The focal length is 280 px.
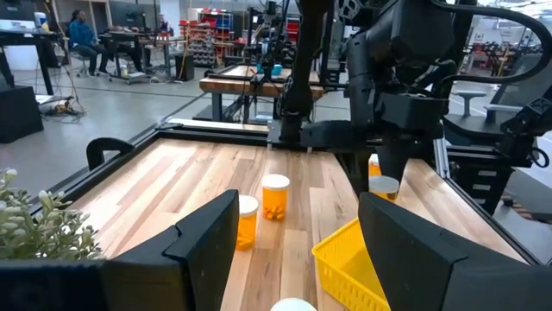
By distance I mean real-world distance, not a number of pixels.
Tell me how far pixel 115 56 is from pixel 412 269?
18.212ft

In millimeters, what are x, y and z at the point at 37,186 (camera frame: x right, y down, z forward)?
(-1766, 207, 2030)

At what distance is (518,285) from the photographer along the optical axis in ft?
0.15

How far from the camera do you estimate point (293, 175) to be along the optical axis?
24.32 inches

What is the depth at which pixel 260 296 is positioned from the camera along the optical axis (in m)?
0.33

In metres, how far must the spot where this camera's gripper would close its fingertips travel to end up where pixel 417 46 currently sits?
0.23

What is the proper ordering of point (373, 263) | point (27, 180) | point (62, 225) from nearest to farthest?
point (373, 263) → point (62, 225) → point (27, 180)

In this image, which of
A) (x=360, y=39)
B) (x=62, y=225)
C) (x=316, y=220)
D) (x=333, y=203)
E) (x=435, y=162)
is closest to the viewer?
(x=62, y=225)

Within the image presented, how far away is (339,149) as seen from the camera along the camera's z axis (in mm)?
320

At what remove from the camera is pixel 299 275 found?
1.181 feet

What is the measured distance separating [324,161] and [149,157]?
42.2 cm

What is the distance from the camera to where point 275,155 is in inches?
28.15

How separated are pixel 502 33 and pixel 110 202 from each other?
16.602 ft

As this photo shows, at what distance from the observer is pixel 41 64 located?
355.8cm

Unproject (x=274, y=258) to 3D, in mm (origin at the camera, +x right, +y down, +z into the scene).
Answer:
(-4, 138, 383)

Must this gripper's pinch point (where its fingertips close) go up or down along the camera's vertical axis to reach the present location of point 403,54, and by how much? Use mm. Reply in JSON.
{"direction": "up", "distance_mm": 119}

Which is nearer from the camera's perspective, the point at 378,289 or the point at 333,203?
the point at 378,289

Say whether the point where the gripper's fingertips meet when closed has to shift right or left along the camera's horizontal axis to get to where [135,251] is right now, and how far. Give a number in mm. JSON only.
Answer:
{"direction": "left", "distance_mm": 41}

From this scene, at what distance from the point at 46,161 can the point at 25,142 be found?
0.64 meters

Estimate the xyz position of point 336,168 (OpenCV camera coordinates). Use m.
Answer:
(0.141, 0.024, 0.669)

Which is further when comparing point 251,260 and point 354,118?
point 251,260

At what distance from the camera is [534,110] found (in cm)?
63.9

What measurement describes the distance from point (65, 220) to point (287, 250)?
28.5cm

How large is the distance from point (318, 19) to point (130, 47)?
4.95 m

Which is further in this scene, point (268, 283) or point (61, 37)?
point (61, 37)

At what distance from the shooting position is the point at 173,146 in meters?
0.73

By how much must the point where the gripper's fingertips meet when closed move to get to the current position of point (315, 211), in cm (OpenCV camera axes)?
(5.6, 7.5, 38.7)
